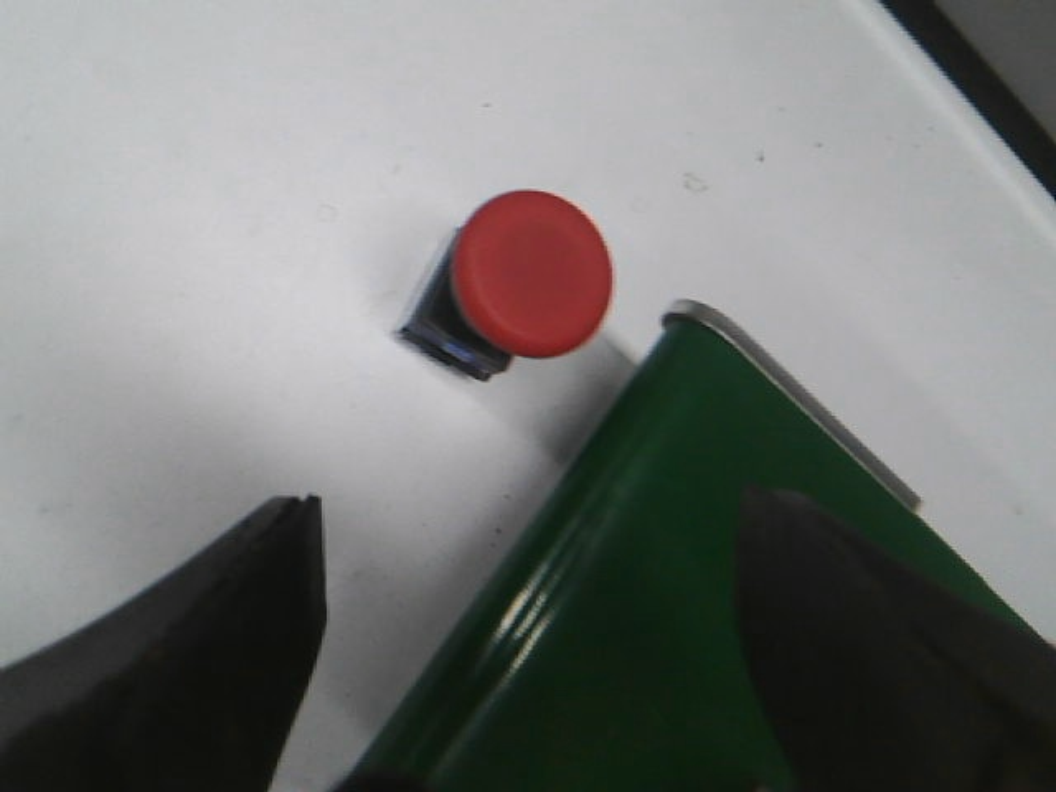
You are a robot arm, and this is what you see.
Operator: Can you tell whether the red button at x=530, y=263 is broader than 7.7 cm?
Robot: No.
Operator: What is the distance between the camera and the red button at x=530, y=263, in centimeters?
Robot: 18.1 cm.
